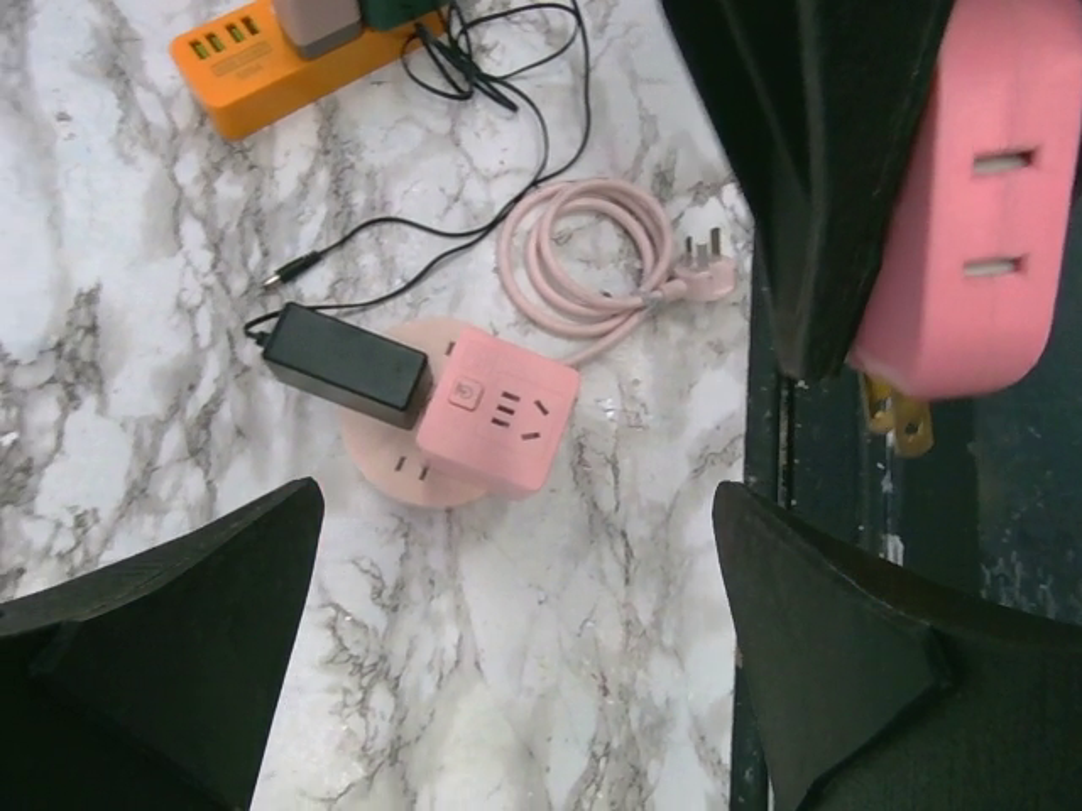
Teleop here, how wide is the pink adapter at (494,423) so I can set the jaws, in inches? The pink adapter at (494,423): about 2.3 in.
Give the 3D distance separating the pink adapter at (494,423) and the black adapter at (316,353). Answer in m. Straight line: 0.087 m.
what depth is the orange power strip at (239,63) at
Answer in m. Estimated at 0.364 m.
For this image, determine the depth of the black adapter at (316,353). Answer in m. That's 0.298 m.
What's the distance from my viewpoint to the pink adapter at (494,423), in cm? Roughly 29.0 cm from the viewpoint.
